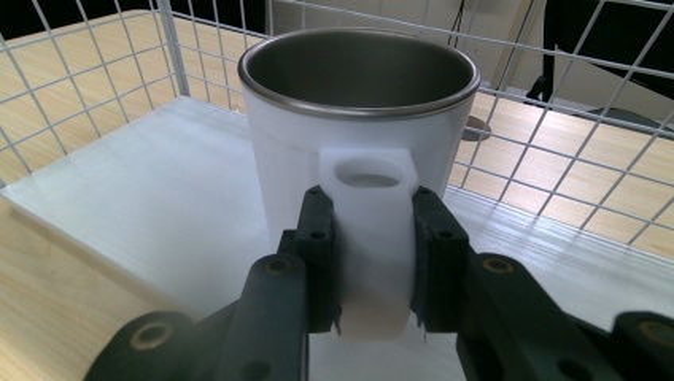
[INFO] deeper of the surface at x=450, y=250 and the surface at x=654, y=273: The surface at x=654, y=273.
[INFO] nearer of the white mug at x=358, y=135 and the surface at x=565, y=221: The white mug at x=358, y=135.
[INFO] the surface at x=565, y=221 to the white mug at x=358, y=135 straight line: 0.21 m.
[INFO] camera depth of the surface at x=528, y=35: 1.40 m.
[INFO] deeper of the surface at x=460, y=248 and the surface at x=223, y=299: The surface at x=223, y=299.
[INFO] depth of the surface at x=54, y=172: 0.23 m.
